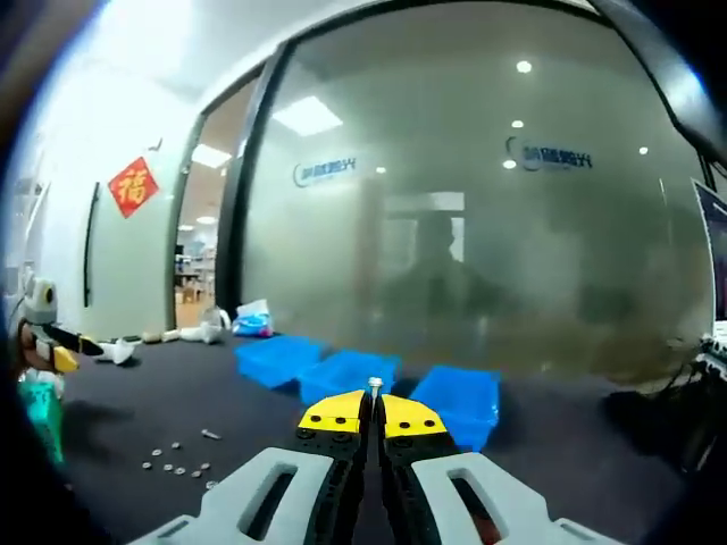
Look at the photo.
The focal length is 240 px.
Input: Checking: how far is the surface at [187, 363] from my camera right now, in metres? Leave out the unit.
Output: 0.386
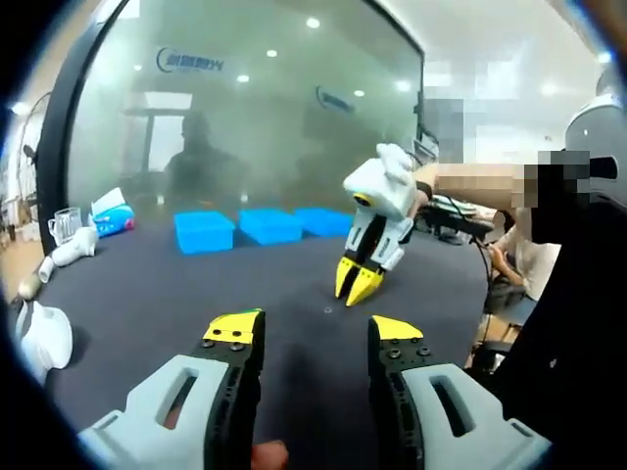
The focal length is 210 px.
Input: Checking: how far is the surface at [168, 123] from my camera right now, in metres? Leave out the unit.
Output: 0.437
